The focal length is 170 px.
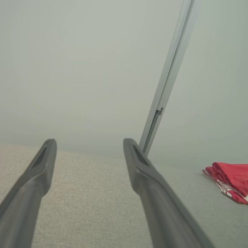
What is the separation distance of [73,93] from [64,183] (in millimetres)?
433

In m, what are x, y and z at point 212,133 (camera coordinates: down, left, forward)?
(0.046, -0.422, 0.886)

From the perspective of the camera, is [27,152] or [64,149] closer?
[27,152]

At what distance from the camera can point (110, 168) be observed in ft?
1.41

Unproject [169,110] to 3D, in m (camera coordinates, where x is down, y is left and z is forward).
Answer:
(-0.057, -0.203, 0.807)

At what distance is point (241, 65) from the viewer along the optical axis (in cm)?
81.4

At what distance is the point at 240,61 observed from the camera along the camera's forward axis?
80.6 centimetres

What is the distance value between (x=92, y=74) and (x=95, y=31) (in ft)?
0.50

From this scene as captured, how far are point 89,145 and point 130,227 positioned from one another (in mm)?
519

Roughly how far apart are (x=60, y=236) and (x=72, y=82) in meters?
0.56

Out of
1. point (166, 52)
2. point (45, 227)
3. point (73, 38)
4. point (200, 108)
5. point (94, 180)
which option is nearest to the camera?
point (45, 227)

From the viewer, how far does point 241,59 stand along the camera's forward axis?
80.4cm

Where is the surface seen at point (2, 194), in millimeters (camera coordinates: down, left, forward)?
(118, 203, 243)

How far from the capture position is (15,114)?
2.055 ft

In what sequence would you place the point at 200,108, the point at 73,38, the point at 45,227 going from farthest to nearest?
the point at 200,108, the point at 73,38, the point at 45,227

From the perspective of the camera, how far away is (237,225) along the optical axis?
0.34 metres

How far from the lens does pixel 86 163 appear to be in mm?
425

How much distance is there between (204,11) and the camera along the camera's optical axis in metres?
0.71

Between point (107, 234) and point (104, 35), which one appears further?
point (104, 35)

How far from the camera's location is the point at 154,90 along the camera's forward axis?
0.75 meters

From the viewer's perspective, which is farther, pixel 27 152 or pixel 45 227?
pixel 27 152

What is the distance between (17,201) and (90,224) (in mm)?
224

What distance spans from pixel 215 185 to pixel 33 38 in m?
0.74
